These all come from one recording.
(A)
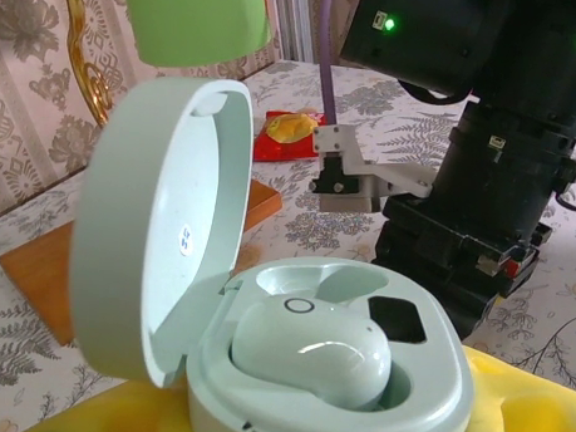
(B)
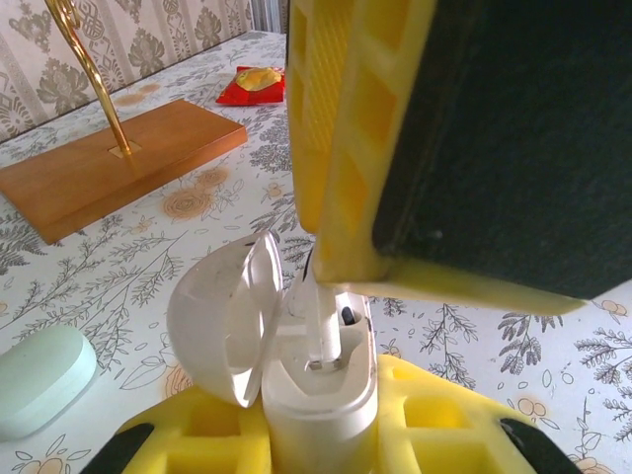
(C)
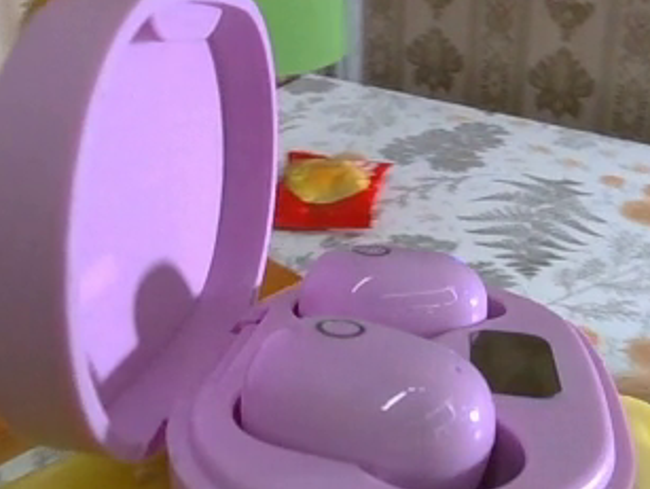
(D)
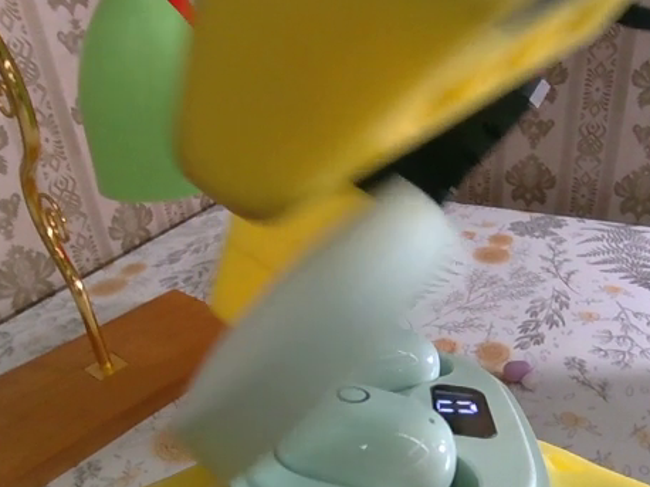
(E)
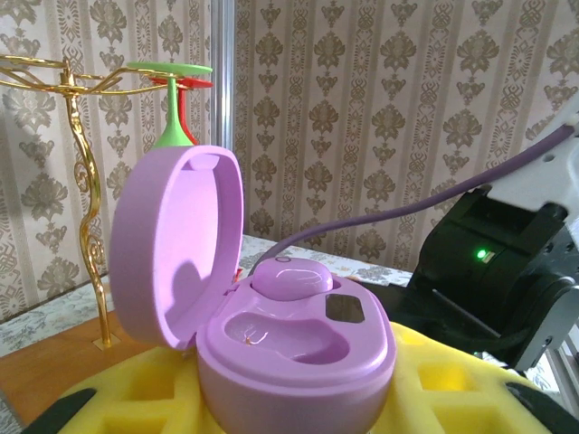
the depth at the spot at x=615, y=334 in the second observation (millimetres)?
It's about 230 millimetres away.

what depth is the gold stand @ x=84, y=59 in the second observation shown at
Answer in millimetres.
About 325 millimetres.

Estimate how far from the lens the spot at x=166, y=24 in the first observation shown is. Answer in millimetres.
I'd estimate 269 millimetres.

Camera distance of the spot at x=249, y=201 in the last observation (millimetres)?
911 millimetres, roughly.

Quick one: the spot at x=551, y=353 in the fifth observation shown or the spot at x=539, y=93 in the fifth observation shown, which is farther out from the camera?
My answer is the spot at x=539, y=93 in the fifth observation shown.

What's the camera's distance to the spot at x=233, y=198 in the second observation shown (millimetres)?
341 millimetres.

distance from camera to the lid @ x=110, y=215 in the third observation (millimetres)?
It's 77 millimetres away.

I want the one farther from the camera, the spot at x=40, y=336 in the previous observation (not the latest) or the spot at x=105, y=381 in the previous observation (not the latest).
The spot at x=40, y=336 in the previous observation (not the latest) is deeper.

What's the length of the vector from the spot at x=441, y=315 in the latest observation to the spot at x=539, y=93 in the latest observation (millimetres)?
Close to 595 millimetres.

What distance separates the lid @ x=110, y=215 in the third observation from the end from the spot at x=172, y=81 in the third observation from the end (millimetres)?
roughly 18 millimetres

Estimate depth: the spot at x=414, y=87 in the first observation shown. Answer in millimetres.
Looks like 235 millimetres.

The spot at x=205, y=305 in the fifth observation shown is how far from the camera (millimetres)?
The spot at x=205, y=305 in the fifth observation shown sits about 89 millimetres away.

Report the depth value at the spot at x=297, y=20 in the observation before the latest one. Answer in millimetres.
Looks like 55 millimetres.

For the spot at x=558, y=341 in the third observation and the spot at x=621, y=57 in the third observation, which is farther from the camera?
The spot at x=621, y=57 in the third observation lies farther out.

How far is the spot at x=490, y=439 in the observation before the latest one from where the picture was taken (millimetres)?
It's about 66 millimetres away.

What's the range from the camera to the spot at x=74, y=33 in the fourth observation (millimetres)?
Roughly 606 millimetres from the viewpoint.

